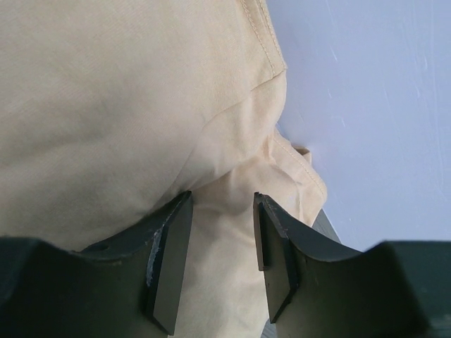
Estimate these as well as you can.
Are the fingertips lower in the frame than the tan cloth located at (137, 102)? Yes.
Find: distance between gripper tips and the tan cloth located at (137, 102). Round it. Approximately 7 cm.
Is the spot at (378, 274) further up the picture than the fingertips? No.
